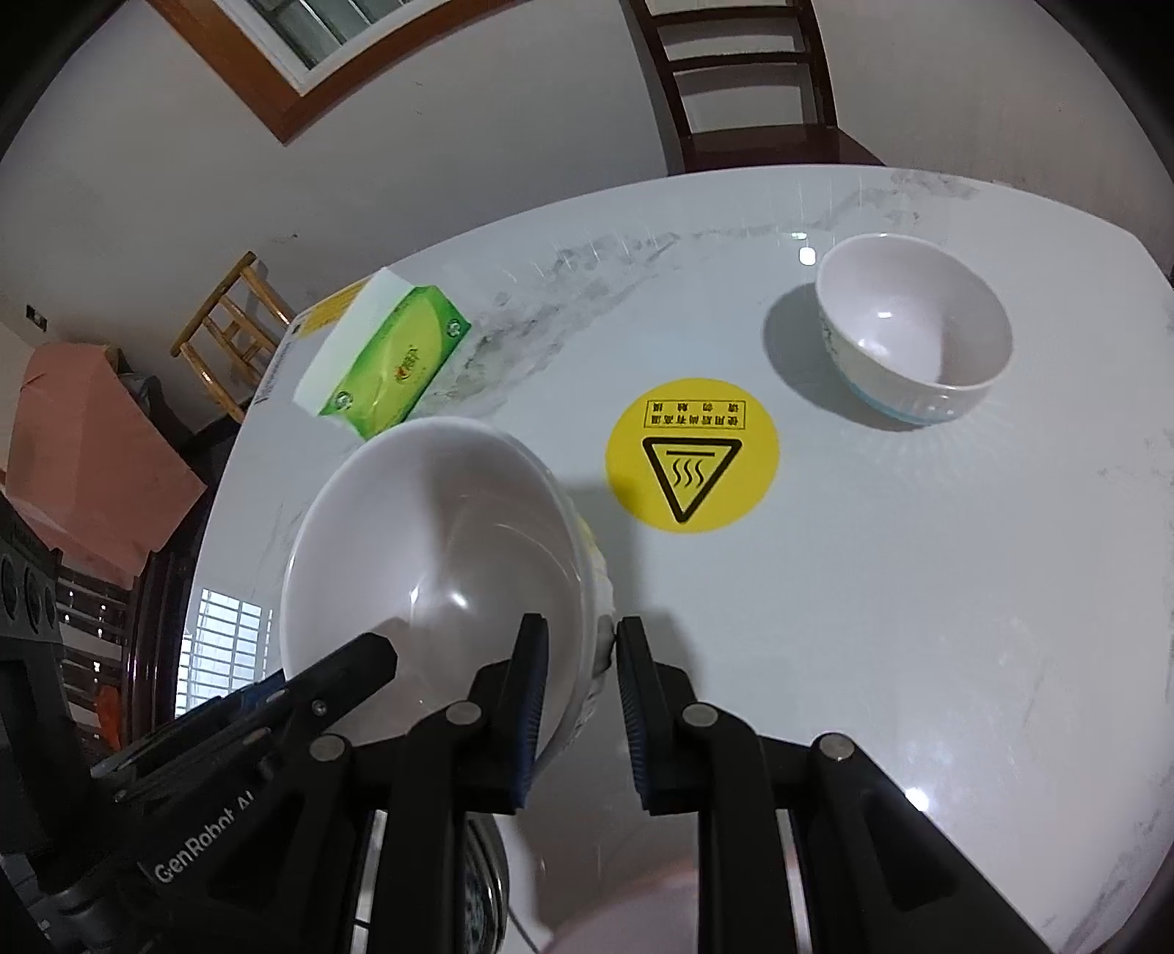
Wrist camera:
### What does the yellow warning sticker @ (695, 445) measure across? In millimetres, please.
Looks like 96 millimetres.

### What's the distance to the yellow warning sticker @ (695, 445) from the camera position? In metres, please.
It's 0.240 metres away.

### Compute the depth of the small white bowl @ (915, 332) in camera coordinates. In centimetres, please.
21.1 centimetres.

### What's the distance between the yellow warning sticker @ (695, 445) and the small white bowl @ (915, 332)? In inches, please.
About 6.6 inches.

